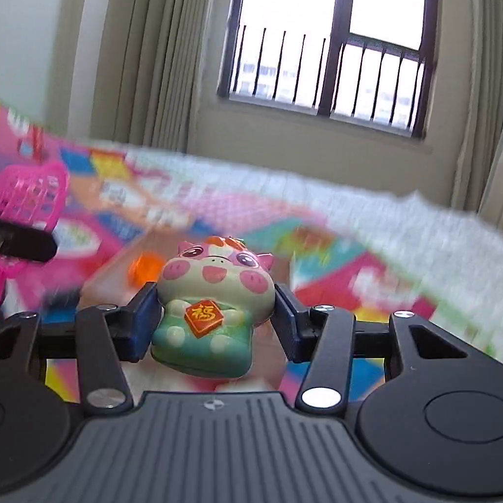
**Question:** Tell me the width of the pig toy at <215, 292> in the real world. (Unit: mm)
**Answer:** approx. 40 mm

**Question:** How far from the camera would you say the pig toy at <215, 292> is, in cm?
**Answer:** approx. 12.2 cm

